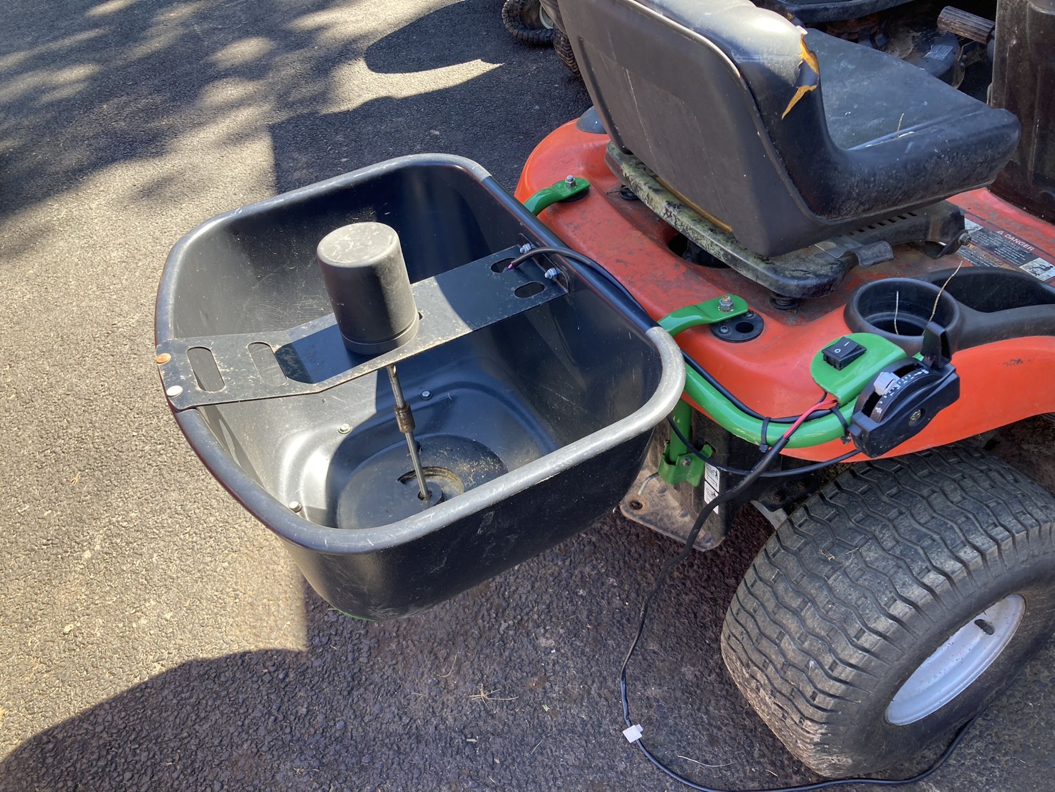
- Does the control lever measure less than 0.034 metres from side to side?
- no
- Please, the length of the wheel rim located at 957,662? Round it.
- about 0.2 metres
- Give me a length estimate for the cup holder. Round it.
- about 0.1 metres
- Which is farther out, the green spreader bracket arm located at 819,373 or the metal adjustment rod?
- the metal adjustment rod
